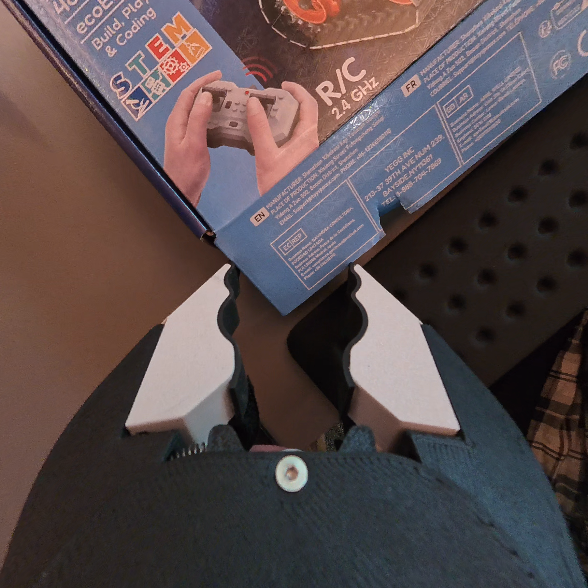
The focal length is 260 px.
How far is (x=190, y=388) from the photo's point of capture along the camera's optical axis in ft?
0.227

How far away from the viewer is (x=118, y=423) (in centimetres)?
6.2

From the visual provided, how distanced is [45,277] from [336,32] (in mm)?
229

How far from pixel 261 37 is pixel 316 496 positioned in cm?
16.3

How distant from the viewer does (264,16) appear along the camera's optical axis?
0.112 metres

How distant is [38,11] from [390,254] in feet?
0.650

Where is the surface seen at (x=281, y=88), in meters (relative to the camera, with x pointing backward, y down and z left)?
(-0.114, -0.091, 0.006)

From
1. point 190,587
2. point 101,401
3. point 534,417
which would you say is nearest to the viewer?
point 190,587

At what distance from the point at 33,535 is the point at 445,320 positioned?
6.62 inches

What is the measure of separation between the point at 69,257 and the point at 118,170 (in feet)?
0.228

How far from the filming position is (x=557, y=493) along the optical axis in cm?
24.2

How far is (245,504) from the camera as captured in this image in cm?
4.6

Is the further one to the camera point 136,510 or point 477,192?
point 477,192

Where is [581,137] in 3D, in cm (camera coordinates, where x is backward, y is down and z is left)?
(-14.3, -8.6, -15.7)

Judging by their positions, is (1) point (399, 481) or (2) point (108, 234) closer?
(1) point (399, 481)

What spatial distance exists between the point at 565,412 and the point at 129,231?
0.388 meters

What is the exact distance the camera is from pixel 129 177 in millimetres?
180

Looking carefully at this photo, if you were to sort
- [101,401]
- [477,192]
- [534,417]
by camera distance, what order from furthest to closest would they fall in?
[534,417] > [477,192] > [101,401]

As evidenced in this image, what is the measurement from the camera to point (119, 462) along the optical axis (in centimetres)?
5.5

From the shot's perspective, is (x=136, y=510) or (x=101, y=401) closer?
(x=136, y=510)

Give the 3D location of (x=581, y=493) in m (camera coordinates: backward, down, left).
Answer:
(-0.238, 0.179, -0.259)

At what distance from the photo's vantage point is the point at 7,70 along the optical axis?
0.606 feet

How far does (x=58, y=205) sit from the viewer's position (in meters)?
0.183
